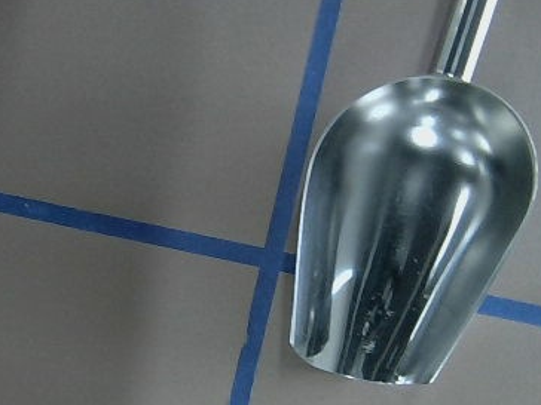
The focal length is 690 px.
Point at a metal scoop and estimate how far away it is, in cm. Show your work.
Location: (412, 230)
Edge pixels: (357, 99), (535, 188)
Apparent size = sqrt((535 - 357)^2 + (188 - 99)^2) = 199 px
Actual size: about 8.6 cm
Distance from the camera = focal length * actual size / apparent size = 690 * 8.6 / 199 = 29.8 cm
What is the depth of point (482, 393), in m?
0.344
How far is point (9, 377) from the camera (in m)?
0.354
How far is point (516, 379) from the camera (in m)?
0.343
